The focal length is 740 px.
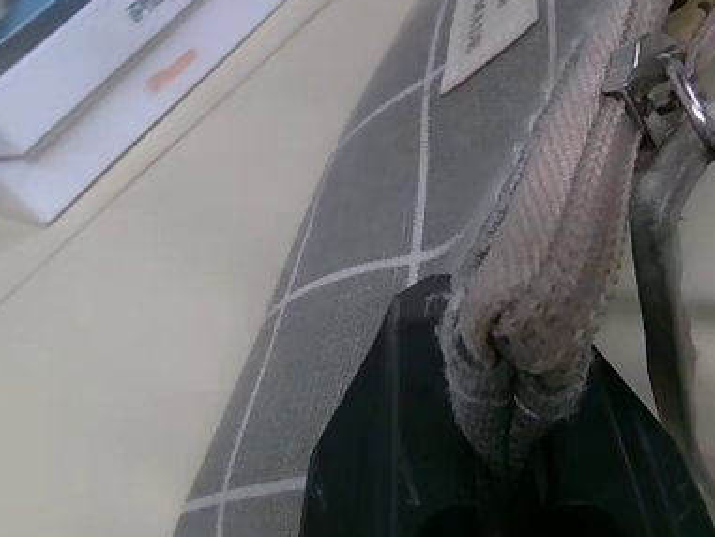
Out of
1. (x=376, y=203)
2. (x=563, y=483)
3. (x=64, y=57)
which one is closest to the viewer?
(x=563, y=483)

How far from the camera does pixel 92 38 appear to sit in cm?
31.1

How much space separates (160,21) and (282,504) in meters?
0.266

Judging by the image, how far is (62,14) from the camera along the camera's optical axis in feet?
1.087

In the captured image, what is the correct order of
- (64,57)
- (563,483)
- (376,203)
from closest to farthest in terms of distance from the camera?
1. (563,483)
2. (376,203)
3. (64,57)

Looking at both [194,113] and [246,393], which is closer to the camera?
[246,393]

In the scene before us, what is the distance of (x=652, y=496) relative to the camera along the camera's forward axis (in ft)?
0.193

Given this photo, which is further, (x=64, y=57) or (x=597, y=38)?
(x=64, y=57)

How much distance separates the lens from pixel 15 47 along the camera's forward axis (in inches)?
12.82

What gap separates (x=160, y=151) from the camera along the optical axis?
0.313m

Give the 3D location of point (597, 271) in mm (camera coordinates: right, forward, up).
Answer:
(20, 61, 0)

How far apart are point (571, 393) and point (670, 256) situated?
0.021m

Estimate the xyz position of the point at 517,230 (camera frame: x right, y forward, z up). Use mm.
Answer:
(14, 63, 3)

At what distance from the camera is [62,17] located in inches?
12.72

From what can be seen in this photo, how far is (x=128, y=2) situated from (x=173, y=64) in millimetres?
32

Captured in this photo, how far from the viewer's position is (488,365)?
6.2cm

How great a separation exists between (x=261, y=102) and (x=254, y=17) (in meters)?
0.089

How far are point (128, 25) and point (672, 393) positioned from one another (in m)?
0.297

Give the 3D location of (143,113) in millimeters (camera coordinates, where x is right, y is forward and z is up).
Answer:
(-95, 333, 69)

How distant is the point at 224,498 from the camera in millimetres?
131

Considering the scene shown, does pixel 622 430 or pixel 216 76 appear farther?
pixel 216 76

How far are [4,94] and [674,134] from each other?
0.938ft

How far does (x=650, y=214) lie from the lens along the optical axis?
0.069 meters
